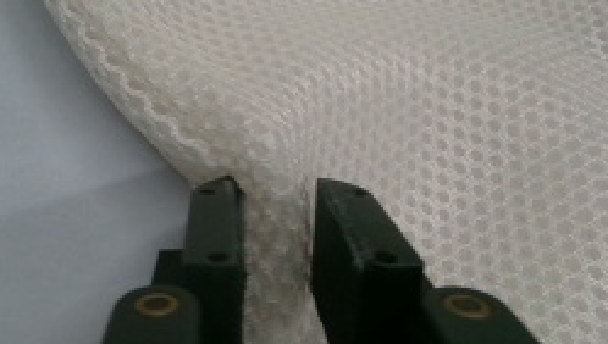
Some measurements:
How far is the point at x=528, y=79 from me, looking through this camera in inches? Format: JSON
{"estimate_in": 7.1}

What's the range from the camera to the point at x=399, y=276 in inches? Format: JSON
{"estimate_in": 3.0}

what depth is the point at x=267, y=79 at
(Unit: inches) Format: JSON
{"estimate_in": 5.1}

